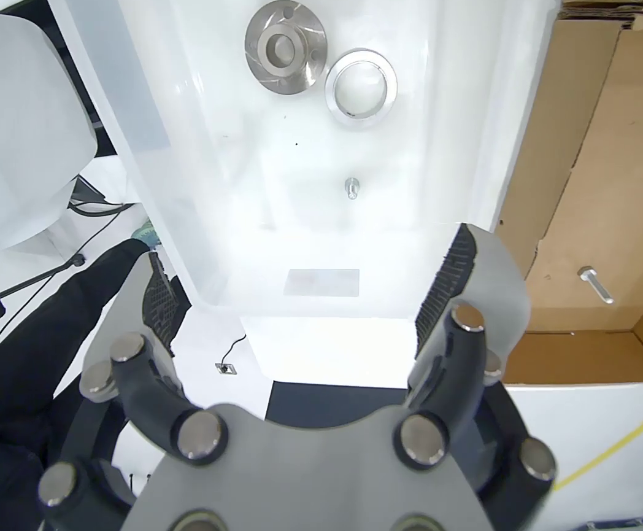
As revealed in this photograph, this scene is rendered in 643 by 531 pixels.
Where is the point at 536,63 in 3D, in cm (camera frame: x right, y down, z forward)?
(14.3, -13.3, 17.8)

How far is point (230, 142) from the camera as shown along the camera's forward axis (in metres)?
0.235

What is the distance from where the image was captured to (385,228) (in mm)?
278

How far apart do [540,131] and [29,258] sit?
74.04 inches

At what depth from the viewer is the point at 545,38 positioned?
0.168 m

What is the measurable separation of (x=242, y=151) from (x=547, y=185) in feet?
0.742

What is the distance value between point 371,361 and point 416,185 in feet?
0.908

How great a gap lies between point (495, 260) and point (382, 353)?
0.346 meters

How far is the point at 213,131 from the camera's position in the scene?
230mm

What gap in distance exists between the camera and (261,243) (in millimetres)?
305

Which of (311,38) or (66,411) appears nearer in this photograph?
(311,38)

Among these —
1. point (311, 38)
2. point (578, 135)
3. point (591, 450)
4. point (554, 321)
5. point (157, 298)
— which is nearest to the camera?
point (157, 298)

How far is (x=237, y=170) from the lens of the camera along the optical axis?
25.1 cm

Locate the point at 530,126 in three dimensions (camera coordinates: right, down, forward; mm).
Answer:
(149, -99, 200)

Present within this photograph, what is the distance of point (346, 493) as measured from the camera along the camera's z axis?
55 mm

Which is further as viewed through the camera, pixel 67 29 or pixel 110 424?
pixel 67 29

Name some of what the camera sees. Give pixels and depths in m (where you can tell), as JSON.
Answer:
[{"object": "long bolt", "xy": [596, 285], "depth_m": 0.277}, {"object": "flange", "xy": [286, 46], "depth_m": 0.174}, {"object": "clear tray", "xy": [139, 125]}, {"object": "ring", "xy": [360, 85]}, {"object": "small bolt", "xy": [353, 188], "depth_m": 0.245}]

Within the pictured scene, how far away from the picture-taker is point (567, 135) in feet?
0.533
